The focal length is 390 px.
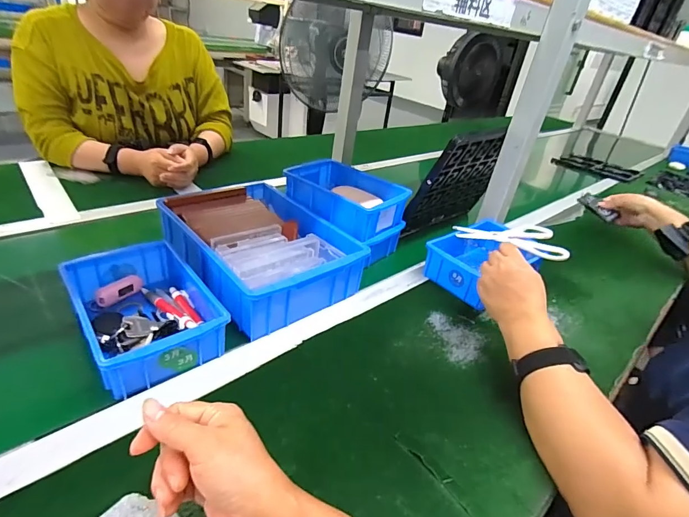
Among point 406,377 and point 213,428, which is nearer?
point 213,428

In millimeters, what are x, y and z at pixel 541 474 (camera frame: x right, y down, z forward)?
(196, 215, 394)

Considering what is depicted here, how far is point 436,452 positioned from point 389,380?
94 mm

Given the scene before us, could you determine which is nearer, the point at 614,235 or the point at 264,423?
the point at 264,423

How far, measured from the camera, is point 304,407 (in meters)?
0.418

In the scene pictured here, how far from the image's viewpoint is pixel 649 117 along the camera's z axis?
6.474 feet

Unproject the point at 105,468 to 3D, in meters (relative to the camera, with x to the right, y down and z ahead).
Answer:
(-0.205, 0.180, 0.338)

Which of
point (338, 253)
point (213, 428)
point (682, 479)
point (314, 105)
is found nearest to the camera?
point (213, 428)

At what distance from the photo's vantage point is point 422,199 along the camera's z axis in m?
0.691

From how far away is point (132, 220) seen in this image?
1045 mm

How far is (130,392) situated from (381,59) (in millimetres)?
1373

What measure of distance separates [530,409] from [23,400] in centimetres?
55.6

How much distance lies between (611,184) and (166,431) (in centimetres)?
152.5

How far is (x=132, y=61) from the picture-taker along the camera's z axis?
2.808 feet

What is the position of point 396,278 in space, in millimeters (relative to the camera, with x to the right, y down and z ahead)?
(89, 33, 668)

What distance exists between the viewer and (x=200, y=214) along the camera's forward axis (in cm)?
59.9

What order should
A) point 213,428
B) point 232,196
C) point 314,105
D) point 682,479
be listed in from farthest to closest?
point 314,105, point 232,196, point 682,479, point 213,428

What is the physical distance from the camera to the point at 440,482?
0.371m

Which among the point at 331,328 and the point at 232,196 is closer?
the point at 331,328

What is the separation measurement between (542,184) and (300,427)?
245.7 centimetres

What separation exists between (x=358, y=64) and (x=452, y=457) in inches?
32.59

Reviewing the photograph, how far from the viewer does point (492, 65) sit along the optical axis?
1730 millimetres

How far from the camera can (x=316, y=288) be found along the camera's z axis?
0.541 meters
